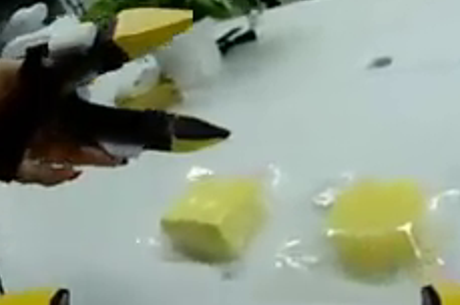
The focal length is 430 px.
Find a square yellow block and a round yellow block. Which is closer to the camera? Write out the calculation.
Square yellow block: at (209, 219), depth ≈ 37.8 cm
Round yellow block: at (374, 225), depth ≈ 28.9 cm
Comparison: 28.9 < 37.8
Answer: round yellow block
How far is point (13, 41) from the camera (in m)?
0.312
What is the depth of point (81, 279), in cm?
43.3
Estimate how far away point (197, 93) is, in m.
0.889
